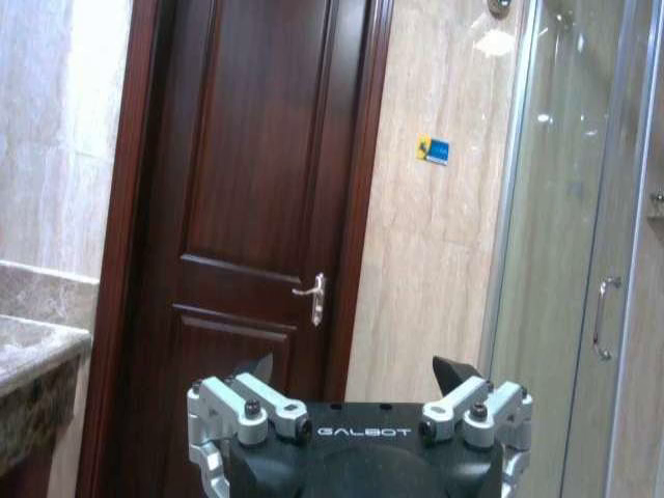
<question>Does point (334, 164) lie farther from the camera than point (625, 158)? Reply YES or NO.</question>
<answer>YES</answer>
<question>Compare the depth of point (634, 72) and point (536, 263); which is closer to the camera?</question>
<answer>point (634, 72)</answer>
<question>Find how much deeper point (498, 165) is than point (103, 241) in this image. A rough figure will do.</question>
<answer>about 212 millimeters</answer>
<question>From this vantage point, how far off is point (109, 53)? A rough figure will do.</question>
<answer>about 1070 millimeters</answer>
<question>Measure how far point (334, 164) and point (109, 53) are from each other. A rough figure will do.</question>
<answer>about 783 millimeters</answer>
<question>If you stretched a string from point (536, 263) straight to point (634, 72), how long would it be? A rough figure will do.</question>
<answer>about 504 millimeters</answer>
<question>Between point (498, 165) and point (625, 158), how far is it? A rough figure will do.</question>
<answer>about 444 millimeters</answer>
